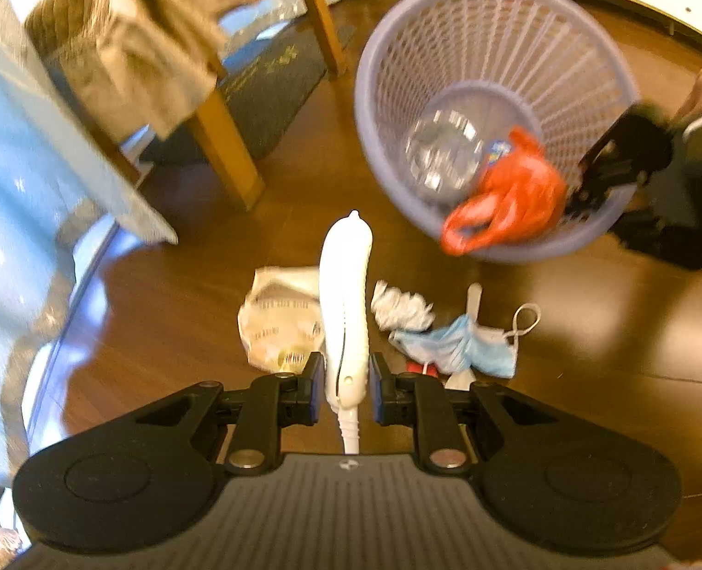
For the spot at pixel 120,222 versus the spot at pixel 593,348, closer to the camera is the spot at pixel 593,348.
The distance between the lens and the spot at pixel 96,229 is 559 mm.
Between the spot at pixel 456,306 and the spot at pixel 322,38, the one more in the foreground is the spot at pixel 456,306.
